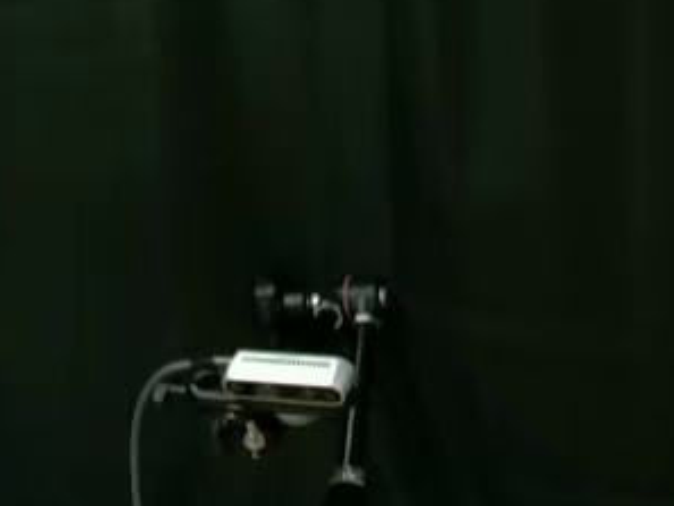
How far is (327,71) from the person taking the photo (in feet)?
2.397

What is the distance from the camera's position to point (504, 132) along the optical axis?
69.3cm

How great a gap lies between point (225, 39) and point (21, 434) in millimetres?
428

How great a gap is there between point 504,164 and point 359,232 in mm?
134

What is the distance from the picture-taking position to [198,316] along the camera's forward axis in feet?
2.626

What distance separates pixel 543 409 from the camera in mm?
714

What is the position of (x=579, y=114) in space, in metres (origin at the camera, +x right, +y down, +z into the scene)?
(0.188, -0.107, 0.673)

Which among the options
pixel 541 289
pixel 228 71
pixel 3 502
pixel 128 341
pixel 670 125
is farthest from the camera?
pixel 3 502

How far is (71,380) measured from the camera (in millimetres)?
848

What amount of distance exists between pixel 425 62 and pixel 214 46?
0.585ft

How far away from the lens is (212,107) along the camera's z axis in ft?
2.511

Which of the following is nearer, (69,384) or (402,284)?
(402,284)

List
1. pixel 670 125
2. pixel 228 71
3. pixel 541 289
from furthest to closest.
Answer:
pixel 228 71, pixel 541 289, pixel 670 125

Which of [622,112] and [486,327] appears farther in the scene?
[486,327]

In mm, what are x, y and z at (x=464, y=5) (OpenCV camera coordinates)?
(99, -191, 688)

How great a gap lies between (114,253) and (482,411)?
1.163 ft

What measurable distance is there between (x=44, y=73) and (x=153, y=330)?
24.0 centimetres

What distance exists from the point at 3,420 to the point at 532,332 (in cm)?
51.8

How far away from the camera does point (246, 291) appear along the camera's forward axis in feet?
2.572

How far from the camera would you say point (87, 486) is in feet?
2.832

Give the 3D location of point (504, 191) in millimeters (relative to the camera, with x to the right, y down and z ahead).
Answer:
(135, -49, 700)

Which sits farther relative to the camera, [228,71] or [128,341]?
[128,341]

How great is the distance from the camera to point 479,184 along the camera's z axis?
0.707 metres
